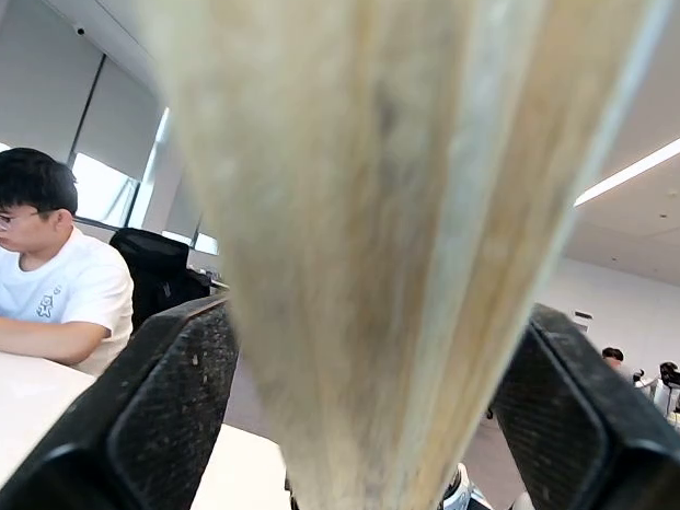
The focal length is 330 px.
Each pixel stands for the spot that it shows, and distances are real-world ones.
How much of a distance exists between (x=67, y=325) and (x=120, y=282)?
0.172 meters

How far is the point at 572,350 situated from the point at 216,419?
0.073 meters

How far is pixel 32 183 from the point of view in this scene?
2.834 ft

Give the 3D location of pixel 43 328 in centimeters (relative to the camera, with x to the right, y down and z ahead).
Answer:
(-71.6, 18.0, 81.1)

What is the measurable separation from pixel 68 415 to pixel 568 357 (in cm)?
8.0

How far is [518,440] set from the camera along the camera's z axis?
65 millimetres

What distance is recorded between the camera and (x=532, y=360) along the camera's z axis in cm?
6.1

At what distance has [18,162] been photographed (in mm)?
857

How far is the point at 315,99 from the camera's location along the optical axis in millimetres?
40

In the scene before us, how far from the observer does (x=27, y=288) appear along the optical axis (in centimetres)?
91.5

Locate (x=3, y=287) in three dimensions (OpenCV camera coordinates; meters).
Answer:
(-0.912, 0.089, 0.917)

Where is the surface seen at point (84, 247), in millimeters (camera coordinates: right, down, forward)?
(-740, -19, 993)

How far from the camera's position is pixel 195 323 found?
0.222ft

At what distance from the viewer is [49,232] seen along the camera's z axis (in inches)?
36.03

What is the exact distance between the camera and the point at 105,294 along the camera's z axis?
929 mm
